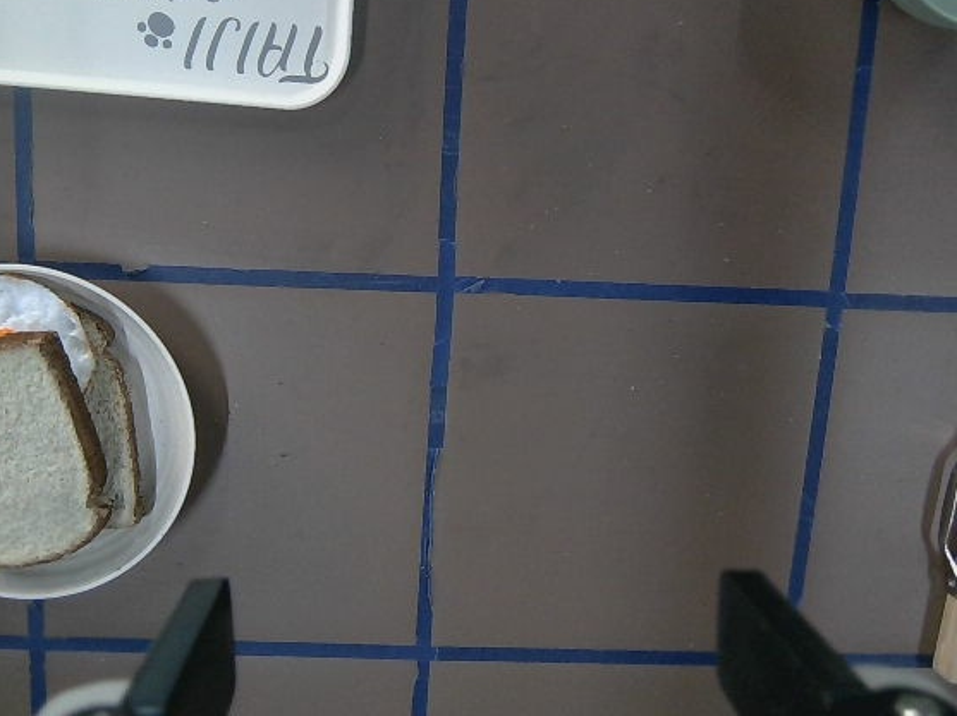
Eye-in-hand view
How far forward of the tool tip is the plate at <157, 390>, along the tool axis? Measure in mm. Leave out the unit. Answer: 315
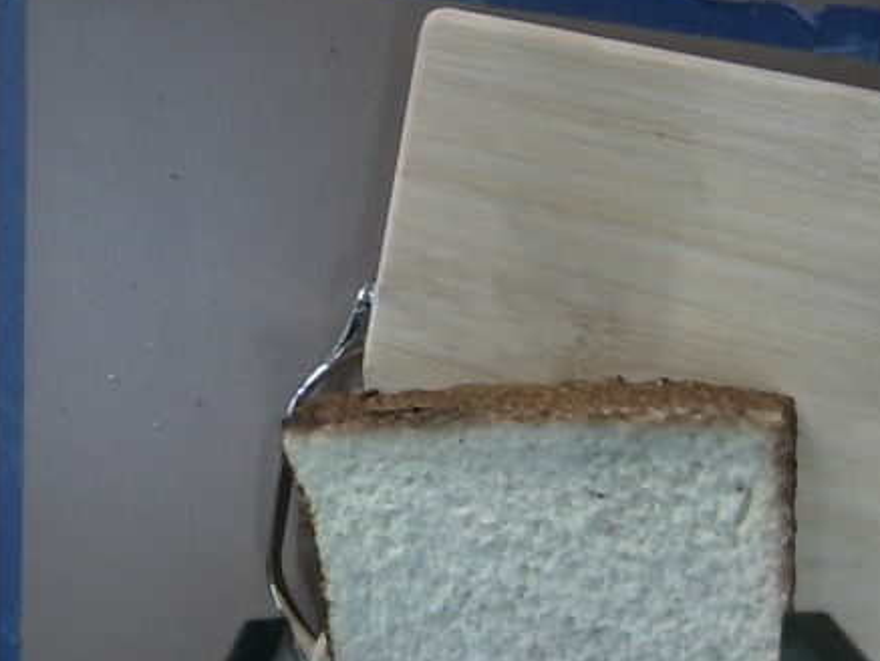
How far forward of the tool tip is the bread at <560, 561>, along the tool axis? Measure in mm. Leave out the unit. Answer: 38
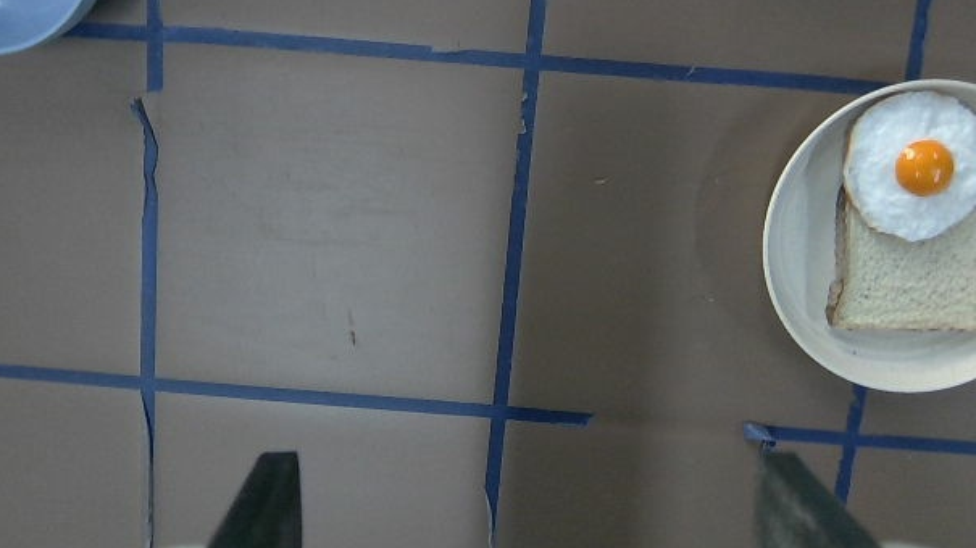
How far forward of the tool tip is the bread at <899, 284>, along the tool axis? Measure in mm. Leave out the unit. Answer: 310
